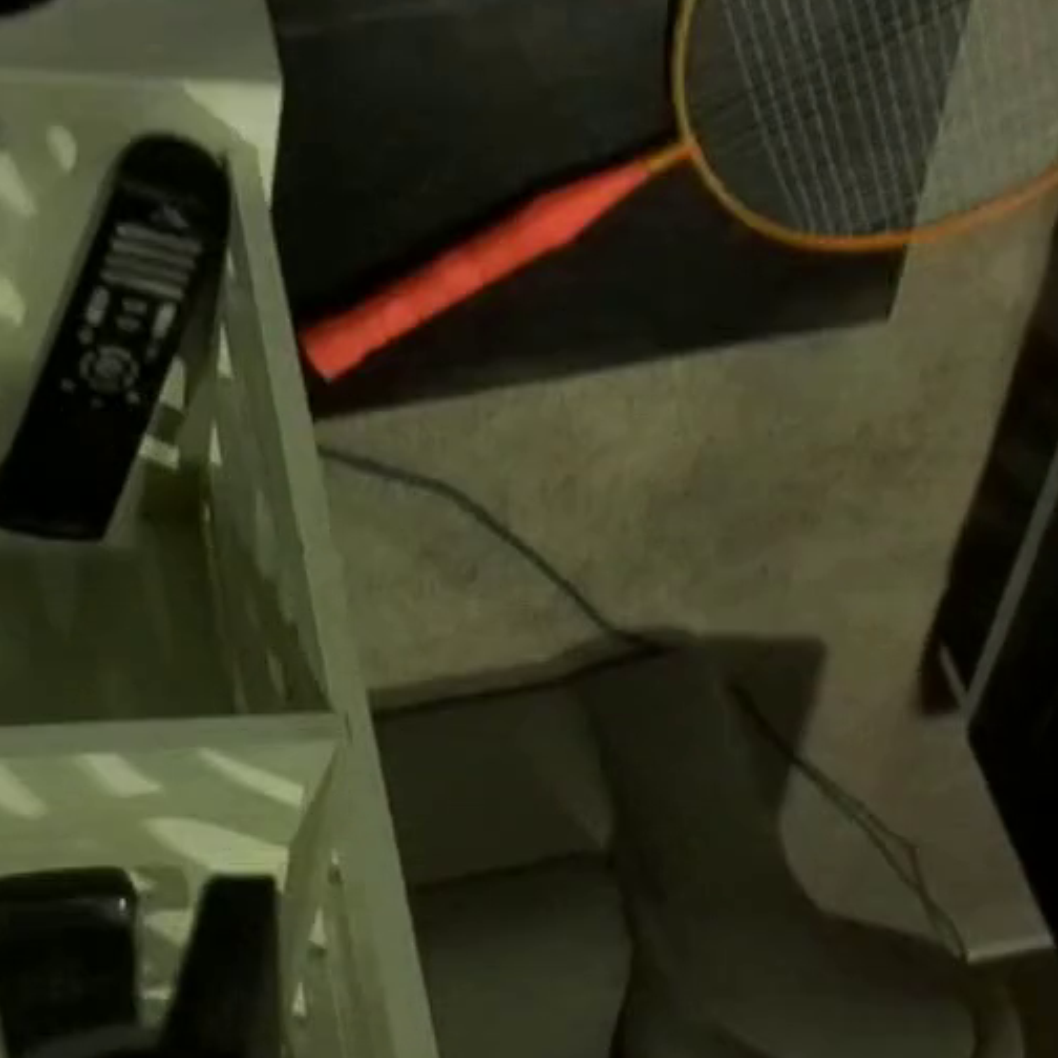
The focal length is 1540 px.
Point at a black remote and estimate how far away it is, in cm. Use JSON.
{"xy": [160, 234], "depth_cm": 65.4}
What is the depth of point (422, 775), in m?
1.714
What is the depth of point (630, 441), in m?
1.542
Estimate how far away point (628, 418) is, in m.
1.514
